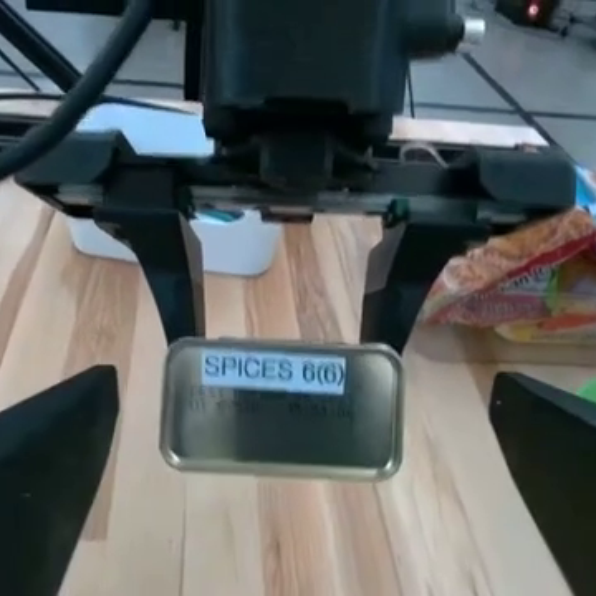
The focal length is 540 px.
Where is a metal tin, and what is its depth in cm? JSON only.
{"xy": [285, 429], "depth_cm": 13.1}
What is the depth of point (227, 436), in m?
0.131
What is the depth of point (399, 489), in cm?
34.4
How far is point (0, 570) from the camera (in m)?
0.068
